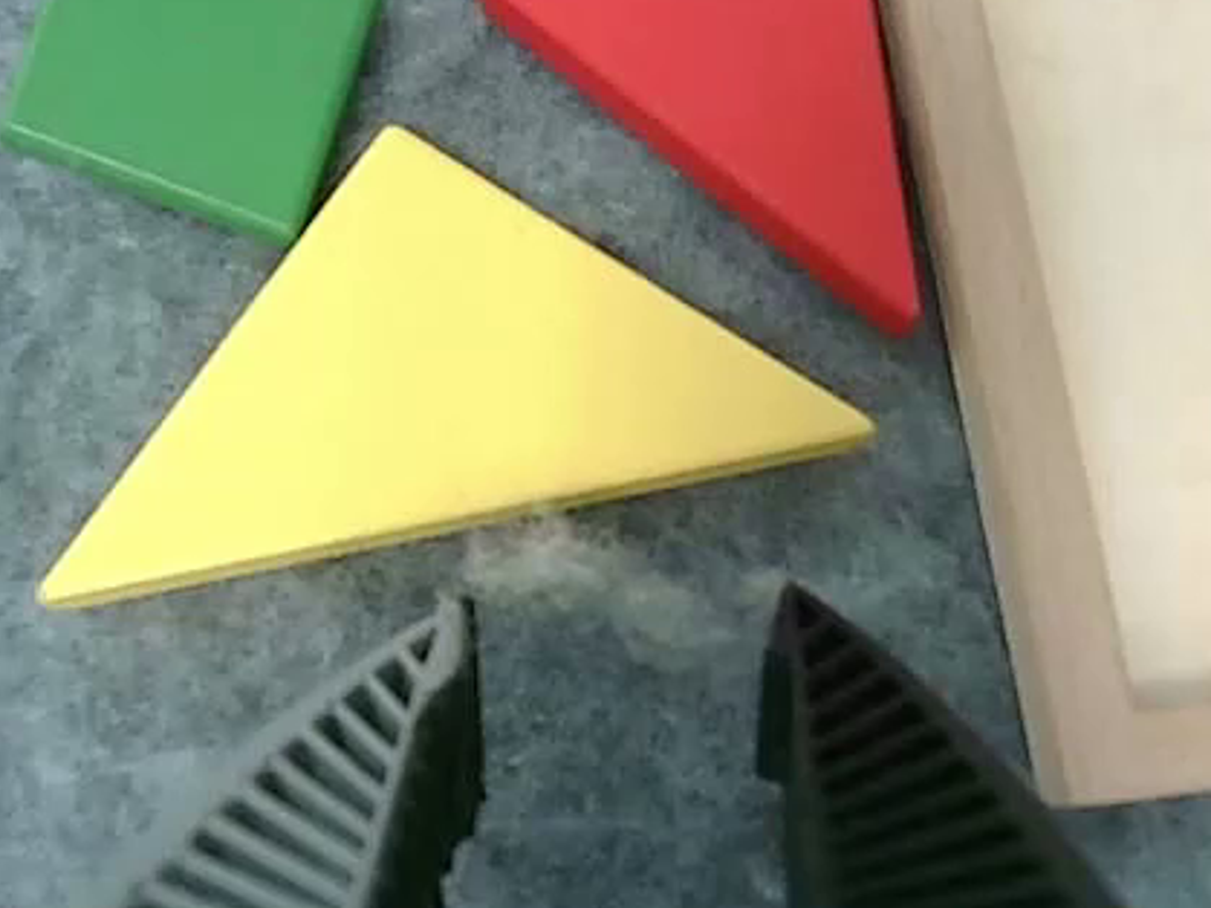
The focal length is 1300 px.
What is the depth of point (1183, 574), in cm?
15.9
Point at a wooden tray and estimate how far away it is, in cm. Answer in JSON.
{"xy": [972, 316], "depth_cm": 16.0}
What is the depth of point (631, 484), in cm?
14.8
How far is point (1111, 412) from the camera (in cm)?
16.1
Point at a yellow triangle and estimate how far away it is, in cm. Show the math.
Location: (437, 388)
Endpoints: (379, 135), (459, 526)
Size in the image = √((459 − 379)² + (526 − 135)²) = 399 px
True size ≈ 4.7 cm
Distance from the camera = focal length × true size ÷ size in the image = 1300 × 4.7 ÷ 399 = 15.3 cm
